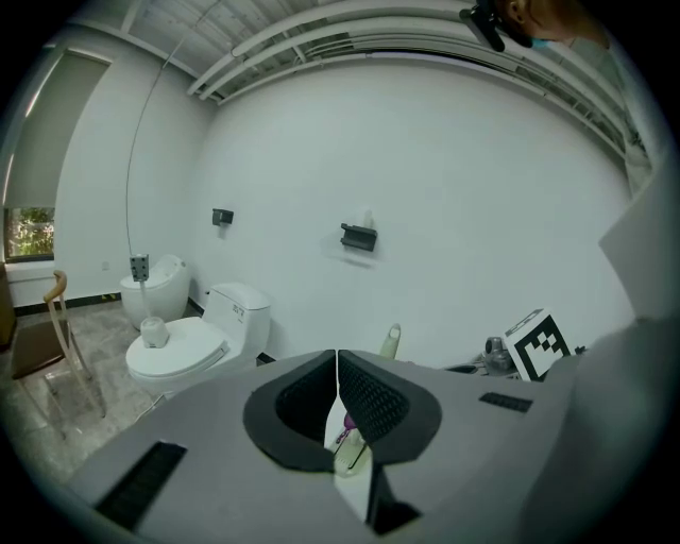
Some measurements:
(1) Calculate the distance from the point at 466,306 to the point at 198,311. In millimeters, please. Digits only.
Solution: 2365
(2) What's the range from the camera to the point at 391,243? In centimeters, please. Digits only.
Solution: 76.1
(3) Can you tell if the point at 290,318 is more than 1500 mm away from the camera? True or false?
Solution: False
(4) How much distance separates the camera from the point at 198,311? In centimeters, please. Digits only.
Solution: 145.3
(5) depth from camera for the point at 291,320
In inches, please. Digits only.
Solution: 39.4
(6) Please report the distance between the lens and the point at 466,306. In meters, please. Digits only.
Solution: 0.657
